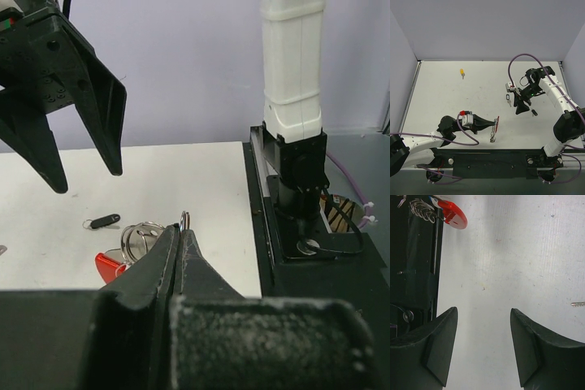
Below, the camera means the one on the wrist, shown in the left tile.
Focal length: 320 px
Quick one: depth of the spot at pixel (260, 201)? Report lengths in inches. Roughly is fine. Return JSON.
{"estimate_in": 21}
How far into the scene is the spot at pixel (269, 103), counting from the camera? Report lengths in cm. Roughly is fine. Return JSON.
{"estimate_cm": 38}
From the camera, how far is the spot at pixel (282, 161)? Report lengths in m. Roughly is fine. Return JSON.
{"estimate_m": 0.40}
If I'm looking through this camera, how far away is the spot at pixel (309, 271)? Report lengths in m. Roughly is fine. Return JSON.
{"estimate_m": 0.41}
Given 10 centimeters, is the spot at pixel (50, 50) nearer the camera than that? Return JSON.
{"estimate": false}
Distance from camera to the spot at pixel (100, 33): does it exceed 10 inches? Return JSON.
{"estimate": true}
